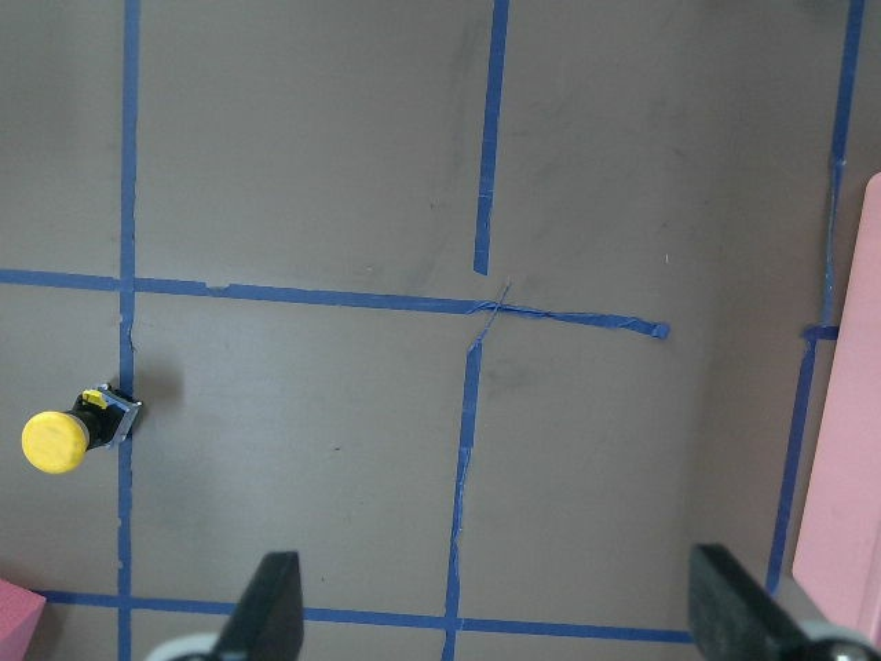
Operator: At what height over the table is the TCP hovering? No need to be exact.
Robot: 29 centimeters
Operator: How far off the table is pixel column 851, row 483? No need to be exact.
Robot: 5 centimeters
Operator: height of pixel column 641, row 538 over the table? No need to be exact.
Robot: 0 centimeters
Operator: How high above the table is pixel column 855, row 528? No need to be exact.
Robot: 6 centimeters
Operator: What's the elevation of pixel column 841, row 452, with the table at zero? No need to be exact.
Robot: 3 centimeters
